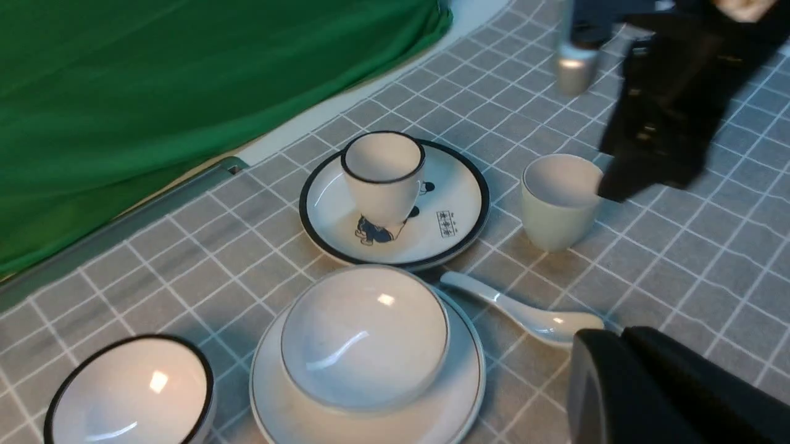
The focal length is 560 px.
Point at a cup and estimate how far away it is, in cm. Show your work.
Position in the image: (560, 177)
Endpoints: (556, 251), (563, 154)
Size in pixels = √((563 - 556)² + (251 - 154)²) = 97 px
True size ≈ 9.0 cm
Depth = focal length · true size / size in pixels = 560 · 9.0 / 97 = 52.0 cm
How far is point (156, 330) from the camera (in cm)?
48.6
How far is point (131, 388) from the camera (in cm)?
41.4
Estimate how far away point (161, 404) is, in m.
0.410
